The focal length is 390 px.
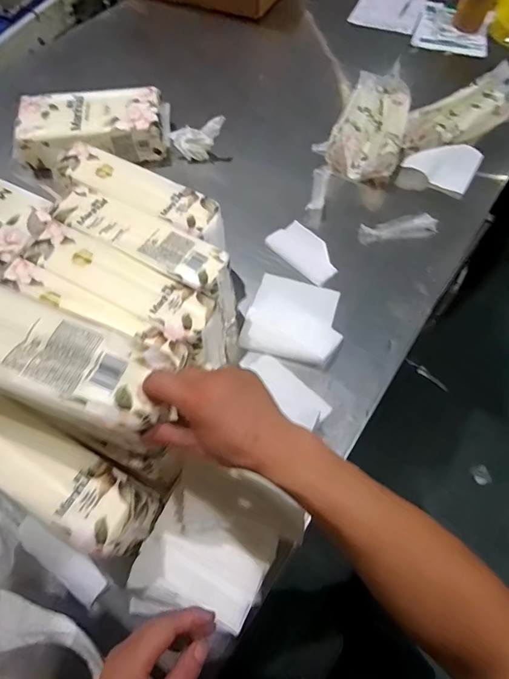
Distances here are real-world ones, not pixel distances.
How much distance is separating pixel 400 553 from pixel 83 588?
481mm

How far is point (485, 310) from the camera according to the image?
62.42 inches

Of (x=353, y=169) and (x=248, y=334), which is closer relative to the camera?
(x=248, y=334)

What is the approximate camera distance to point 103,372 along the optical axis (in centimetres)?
37.6

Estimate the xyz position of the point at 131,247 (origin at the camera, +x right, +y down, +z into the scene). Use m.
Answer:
(-0.199, -0.148, 0.634)

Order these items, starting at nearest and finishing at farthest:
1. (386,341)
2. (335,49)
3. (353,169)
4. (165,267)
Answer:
(165,267) → (386,341) → (353,169) → (335,49)

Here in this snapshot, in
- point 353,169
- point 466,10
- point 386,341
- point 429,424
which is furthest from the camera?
point 429,424

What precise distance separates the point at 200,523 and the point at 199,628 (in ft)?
0.425

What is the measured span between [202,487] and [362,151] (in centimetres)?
85.9

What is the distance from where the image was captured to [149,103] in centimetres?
93.0

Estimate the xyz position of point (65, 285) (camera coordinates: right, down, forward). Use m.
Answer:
(-0.289, -0.083, 0.600)

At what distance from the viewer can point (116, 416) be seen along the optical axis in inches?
13.89

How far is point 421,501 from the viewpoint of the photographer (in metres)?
1.470

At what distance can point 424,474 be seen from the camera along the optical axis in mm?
1503

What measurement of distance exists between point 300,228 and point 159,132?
1.343 ft

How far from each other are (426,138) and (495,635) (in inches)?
38.46

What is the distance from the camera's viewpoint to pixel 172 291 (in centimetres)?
59.8

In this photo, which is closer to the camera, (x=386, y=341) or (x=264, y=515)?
(x=264, y=515)

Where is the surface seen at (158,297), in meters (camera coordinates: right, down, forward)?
(-0.145, -0.063, 0.591)

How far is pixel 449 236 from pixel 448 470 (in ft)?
3.268

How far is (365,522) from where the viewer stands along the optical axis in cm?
31.3

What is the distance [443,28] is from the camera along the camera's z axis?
3.941ft

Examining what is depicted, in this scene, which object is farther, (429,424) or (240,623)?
(429,424)
